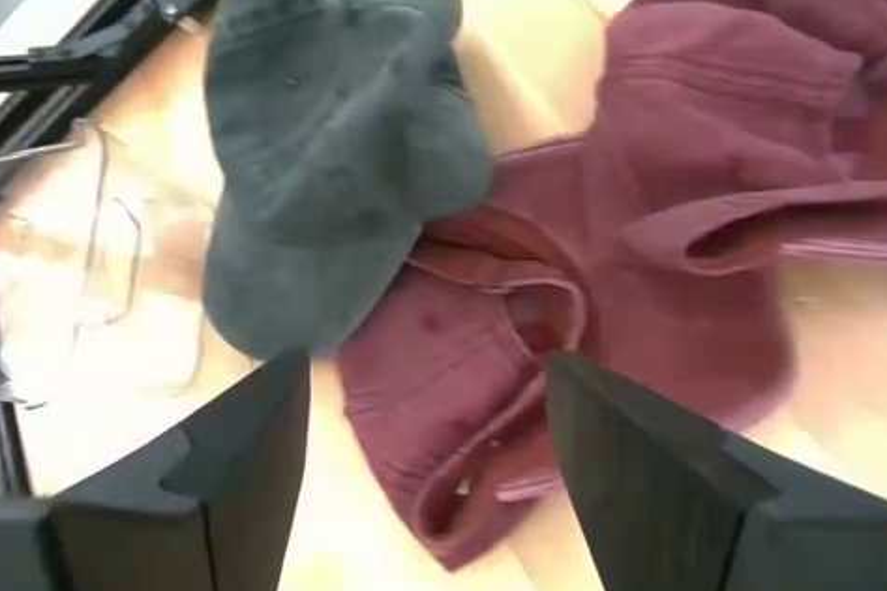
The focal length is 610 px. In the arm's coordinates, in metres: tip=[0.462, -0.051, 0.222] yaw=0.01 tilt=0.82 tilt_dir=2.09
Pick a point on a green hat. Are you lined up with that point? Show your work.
Green hat: pixel (338, 139)
Going straight down, the gripper lands at: (603, 462)
Offset right in the image: about -0.077 m
Offset up in the image: about 0.130 m
Image right, in the arm's axes = (cos(yaw), sin(yaw)) = (cos(0.01), sin(0.01)) = (1.000, 0.010)
Image up, in the arm's axes = (-sin(yaw), cos(yaw)) = (-0.010, 1.000)
Move = offset right * image right + offset up * image up = -0.077 * (1.000, 0.010) + 0.130 * (-0.010, 1.000) = (-0.078, 0.129) m
New position = tip + move = (0.462, -0.051) + (-0.078, 0.129) = (0.384, 0.078) m
Distance to move = sqrt((-0.078)^2 + 0.129^2) = 0.151 m
Lined up (within 0.02 m)? 0.151 >= 0.02, so no
